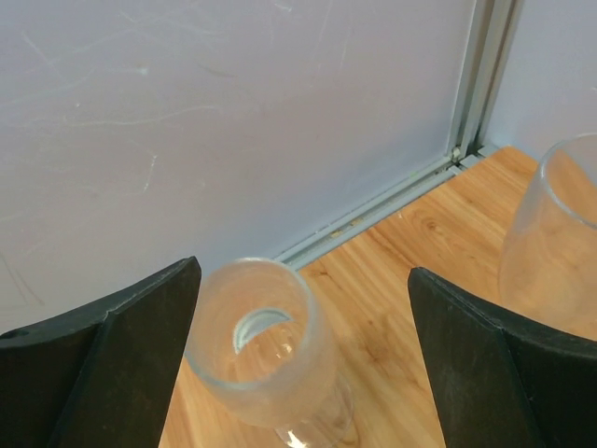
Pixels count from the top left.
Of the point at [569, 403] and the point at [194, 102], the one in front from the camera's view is the point at [569, 403].
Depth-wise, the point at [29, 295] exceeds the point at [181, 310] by 7 inches.
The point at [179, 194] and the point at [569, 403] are 12 inches apart.
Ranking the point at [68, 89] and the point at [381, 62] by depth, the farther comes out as the point at [381, 62].
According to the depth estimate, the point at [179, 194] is 12 inches from the camera.
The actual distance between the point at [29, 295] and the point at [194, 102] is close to 8 inches.
